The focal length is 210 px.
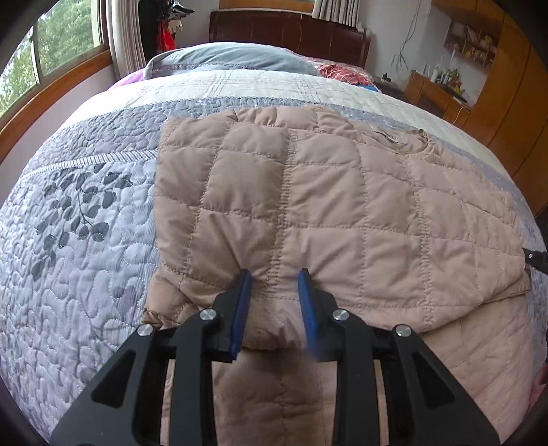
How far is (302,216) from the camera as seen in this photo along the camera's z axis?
0.457 ft

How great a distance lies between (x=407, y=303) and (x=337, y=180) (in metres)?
0.10

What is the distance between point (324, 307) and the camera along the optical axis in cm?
9.0

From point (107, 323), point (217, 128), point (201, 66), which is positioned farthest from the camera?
point (201, 66)

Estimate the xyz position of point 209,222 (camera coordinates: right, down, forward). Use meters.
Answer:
(-0.040, -0.002, 0.127)

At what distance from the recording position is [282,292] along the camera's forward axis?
0.394ft

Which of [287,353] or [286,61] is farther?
[286,61]

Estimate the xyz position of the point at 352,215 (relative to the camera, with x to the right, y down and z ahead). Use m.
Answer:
(0.055, -0.007, 0.141)

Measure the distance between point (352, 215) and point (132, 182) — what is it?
0.20 meters

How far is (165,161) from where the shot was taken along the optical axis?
0.14m

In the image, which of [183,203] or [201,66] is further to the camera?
[201,66]

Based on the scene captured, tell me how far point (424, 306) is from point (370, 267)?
57 mm

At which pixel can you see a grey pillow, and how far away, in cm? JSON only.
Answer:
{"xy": [233, 58], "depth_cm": 57.8}

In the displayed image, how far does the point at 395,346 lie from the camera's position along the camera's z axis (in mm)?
60

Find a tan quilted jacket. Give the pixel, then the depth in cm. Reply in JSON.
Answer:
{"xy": [342, 205], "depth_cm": 14.4}

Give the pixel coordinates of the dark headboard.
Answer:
(291, 31)

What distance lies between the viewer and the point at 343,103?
1.054 feet

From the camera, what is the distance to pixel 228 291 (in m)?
0.10

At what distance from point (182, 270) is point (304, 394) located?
0.10 metres

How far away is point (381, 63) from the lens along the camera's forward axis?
174.6 centimetres
